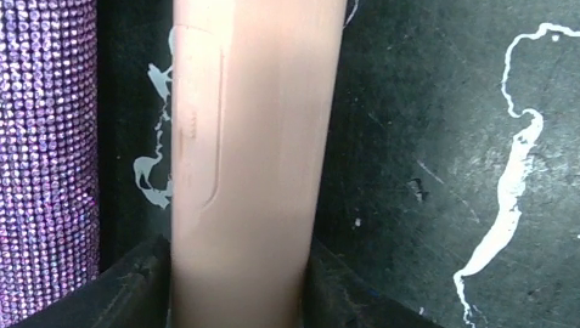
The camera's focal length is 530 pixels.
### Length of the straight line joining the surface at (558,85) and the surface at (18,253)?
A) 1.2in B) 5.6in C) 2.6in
B

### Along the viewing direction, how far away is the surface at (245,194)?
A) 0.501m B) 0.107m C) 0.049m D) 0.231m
B

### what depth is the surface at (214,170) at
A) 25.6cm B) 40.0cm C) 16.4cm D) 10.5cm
D

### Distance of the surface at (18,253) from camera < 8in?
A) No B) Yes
B

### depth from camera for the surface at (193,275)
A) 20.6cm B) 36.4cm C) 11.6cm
C

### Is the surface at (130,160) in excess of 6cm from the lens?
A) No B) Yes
B

